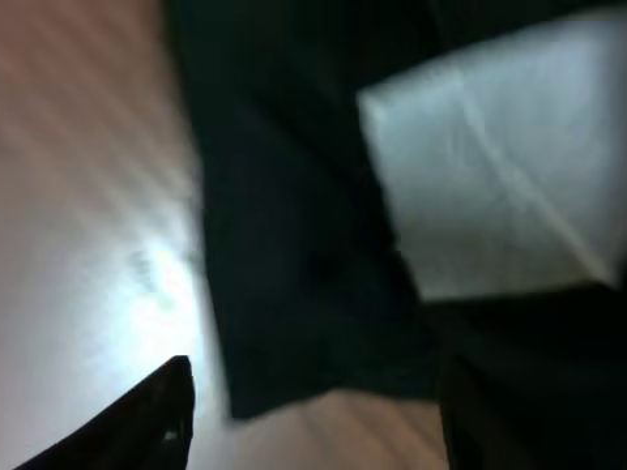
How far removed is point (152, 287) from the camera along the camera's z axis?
0.168 m

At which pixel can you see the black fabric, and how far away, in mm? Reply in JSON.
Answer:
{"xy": [290, 235], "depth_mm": 157}

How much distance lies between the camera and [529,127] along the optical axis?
141mm

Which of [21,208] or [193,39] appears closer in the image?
[193,39]

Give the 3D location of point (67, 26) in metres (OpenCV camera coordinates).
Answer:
(-0.090, -0.076, 0.152)

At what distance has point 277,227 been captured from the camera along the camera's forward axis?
6.19 inches

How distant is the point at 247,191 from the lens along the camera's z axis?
0.511 feet

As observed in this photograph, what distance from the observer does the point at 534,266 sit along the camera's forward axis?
0.496ft

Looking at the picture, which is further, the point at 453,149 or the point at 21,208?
the point at 21,208

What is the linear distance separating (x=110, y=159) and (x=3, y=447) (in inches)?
5.73

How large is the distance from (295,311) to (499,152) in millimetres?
93

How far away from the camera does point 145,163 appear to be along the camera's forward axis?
0.159 metres

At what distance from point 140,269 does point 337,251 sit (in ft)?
0.257

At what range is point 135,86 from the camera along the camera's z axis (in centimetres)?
15.4

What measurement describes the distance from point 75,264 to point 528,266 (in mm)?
174

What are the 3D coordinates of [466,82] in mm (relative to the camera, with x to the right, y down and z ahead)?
(51, -50, 139)

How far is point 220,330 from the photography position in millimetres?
168
